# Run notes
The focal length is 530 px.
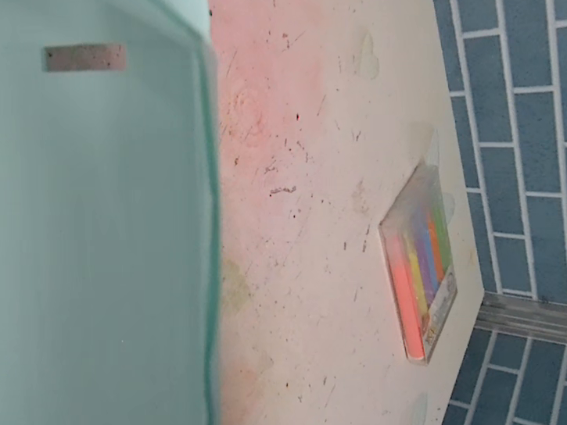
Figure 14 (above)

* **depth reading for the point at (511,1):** 0.537m
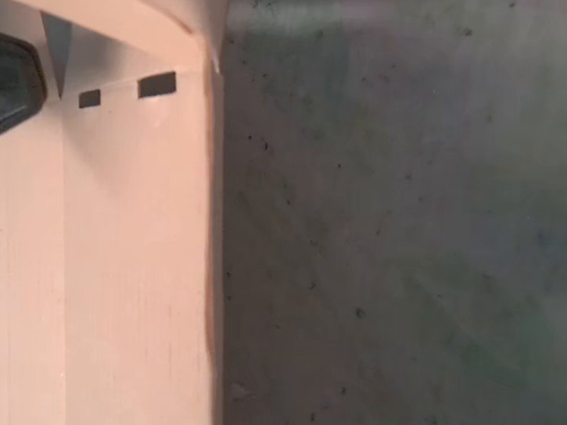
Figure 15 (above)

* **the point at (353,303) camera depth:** 0.145m
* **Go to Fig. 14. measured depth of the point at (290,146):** 0.338m
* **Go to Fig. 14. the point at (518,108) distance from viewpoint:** 0.601m
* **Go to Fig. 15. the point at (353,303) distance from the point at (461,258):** 0.029m
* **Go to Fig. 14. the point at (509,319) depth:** 0.761m
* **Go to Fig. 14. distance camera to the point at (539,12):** 0.533m
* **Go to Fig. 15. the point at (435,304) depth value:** 0.135m
